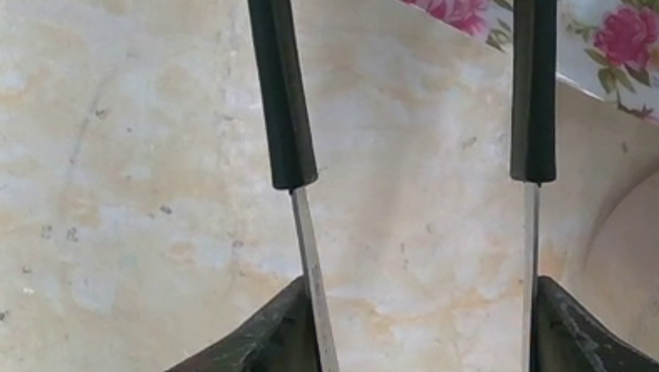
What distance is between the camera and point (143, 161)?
0.689ft

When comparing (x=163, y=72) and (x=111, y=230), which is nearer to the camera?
(x=163, y=72)

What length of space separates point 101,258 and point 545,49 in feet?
0.485

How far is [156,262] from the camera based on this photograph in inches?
8.82

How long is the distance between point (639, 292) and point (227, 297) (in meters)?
0.122

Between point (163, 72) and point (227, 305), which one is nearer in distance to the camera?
point (163, 72)

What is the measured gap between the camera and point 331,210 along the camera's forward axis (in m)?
0.213

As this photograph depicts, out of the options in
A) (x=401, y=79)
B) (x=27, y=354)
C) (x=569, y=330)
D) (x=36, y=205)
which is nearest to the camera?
(x=569, y=330)

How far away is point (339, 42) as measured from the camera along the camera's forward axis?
0.629 ft

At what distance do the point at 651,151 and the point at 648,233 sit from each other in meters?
0.032

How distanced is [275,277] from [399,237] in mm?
40

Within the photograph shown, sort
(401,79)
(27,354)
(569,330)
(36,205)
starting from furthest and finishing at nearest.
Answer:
(27,354)
(36,205)
(401,79)
(569,330)

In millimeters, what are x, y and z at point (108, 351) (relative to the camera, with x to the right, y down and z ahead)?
(-68, 52, 239)

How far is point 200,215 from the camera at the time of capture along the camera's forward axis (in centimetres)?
21.6

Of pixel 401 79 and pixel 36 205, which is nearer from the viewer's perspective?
pixel 401 79

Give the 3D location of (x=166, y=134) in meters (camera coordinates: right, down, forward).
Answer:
(-0.043, -0.014, 0.206)

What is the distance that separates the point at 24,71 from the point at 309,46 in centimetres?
7.4

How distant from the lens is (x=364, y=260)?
0.220 meters

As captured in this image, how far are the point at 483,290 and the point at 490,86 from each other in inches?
2.61

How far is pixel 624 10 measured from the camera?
179 mm

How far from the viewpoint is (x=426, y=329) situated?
22.9 centimetres

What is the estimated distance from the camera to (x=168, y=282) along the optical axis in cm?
22.7

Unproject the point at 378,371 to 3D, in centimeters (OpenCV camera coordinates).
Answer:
(1.7, 6.1, 23.8)
